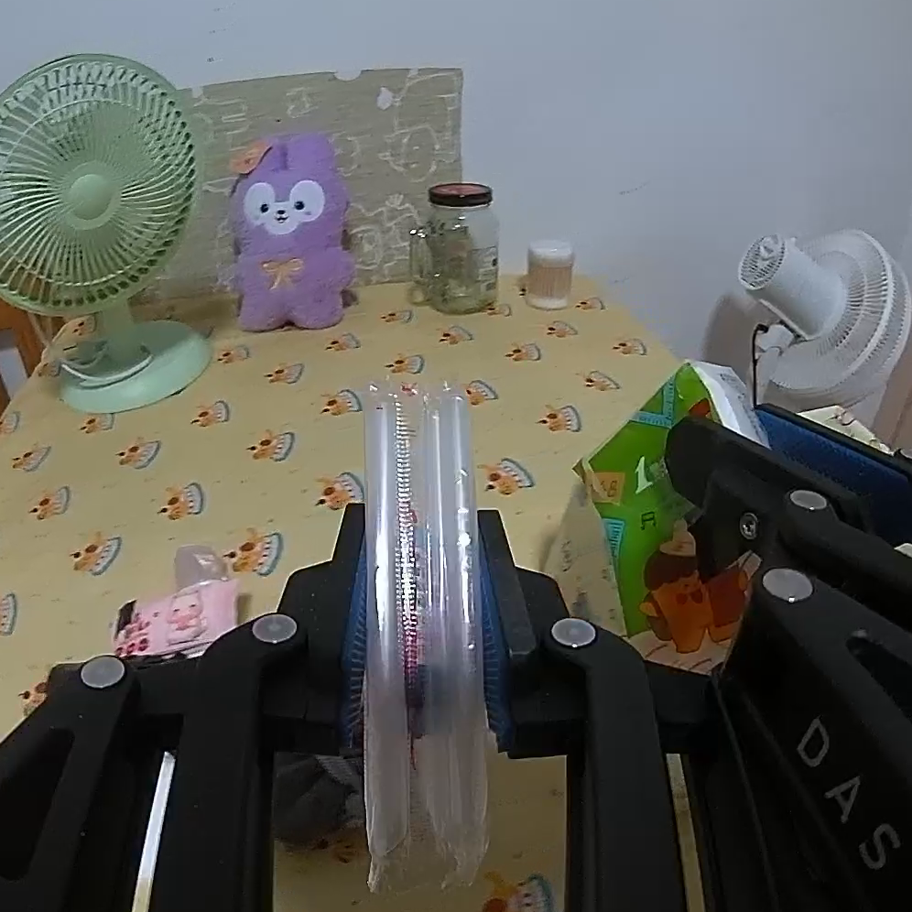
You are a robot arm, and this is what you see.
If I flick the purple plush toy at [290, 198] sideways toward whichever left-or-right border of the image is closest, does it go left or right?
left
If a level laser beam moves upward across the image from its bottom, which of the purple plush toy at [290, 198] or the pink packet at [183, 624] does it cross first?
the pink packet
A gripper sweeps horizontally across the image from the right edge to the left edge. Which does it pass first, the purple plush toy at [290, 198] or the green desk fan at [77, 173]?
the purple plush toy
Measuring in pixels up from the bottom edge of the photo, is the purple plush toy at [290, 198] at a lesser height than the pink packet at [183, 624]?
no
Which side of the green desk fan at [77, 173] would you tap to send it toward the middle of the picture, right or left?
left
Which half of the photo would you search to find the pink packet at [183, 624], right or left?
left
